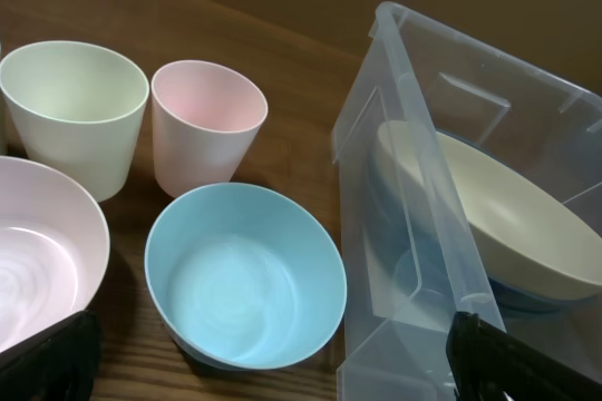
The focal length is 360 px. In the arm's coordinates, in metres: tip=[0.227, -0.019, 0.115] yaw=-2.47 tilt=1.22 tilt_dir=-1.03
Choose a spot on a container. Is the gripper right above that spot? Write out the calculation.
Container: pixel (439, 82)
Going straight down, the gripper lands: below the picture
Error right in the picture ≈ 0.188 m
Error up in the picture ≈ 0.300 m
Picture right, in the arm's axes = (cos(yaw), sin(yaw)) = (cos(-2.47), sin(-2.47)) = (-0.783, -0.622)
Picture up, in the arm's axes = (-sin(yaw), cos(yaw)) = (0.622, -0.783)
Move = error right × picture right + error up × picture up = 0.188 × (-0.783, -0.622) + 0.300 × (0.622, -0.783) = (0.039, -0.352) m
Target = tip + move = (0.227, -0.019) + (0.039, -0.352) = (0.266, -0.371) m
Distance to move = √(0.039² + (-0.352)²) = 0.354 m
Lined up (within 0.02 m)? 0.354 ≥ 0.02, so no
